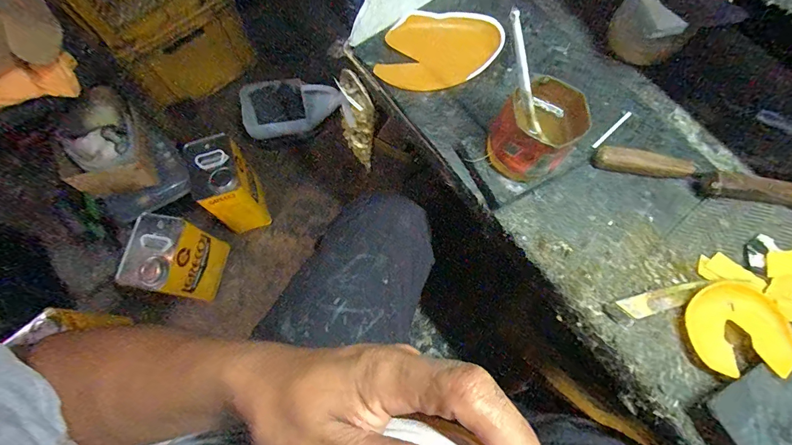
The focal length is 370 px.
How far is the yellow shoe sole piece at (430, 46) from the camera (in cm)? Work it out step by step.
Edges: (384, 40), (504, 44)
True size: about 14.9 cm
Size in pixels = sqrt((504 - 384)^2 + (44 - 40)^2) = 120 px
Distance from the camera = focal length * true size / size in pixels = 370 * 14.9 / 120 = 45.9 cm
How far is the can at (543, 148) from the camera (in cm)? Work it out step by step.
Edges: (572, 86), (498, 172)
True size: about 12.1 cm
Size in pixels = sqrt((572 - 498)^2 + (172 - 86)^2) = 113 px
Distance from the camera = focal length * true size / size in pixels = 370 * 12.1 / 113 = 39.6 cm
